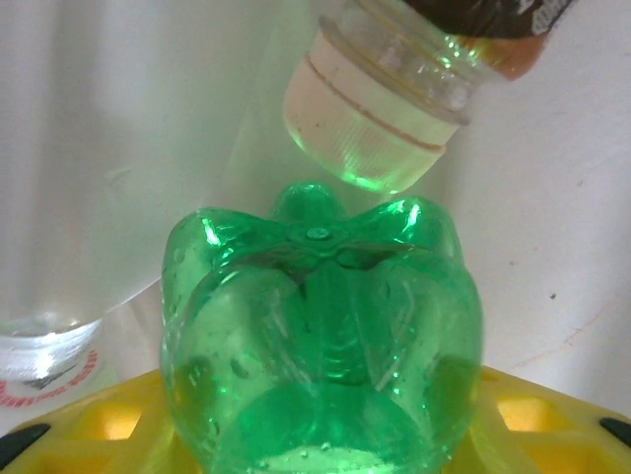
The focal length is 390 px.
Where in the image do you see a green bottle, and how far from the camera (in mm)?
(321,346), 68 mm

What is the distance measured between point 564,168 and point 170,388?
0.100m

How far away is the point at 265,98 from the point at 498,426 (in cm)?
8.3

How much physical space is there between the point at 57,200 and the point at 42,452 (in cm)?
8.1

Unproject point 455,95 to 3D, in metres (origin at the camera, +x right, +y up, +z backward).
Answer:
(0.022, 0.022, -0.060)

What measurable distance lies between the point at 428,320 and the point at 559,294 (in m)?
0.058

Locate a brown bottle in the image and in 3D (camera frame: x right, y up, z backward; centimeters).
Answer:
(370, 119), at (0.9, 1.9, -6.3)

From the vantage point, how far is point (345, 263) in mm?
75

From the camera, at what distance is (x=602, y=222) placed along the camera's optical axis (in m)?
0.094

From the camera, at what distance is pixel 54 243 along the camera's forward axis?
12.2 cm

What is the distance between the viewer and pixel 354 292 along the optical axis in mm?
71

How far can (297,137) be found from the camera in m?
0.072

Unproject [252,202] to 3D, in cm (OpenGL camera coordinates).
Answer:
(-1.7, 0.9, -10.6)

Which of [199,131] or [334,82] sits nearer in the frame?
[334,82]

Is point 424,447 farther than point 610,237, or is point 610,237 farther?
point 610,237

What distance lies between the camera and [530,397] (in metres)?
0.070

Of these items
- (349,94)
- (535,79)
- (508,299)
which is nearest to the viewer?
(349,94)

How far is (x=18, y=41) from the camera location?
98 mm

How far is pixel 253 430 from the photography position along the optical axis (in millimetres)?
66
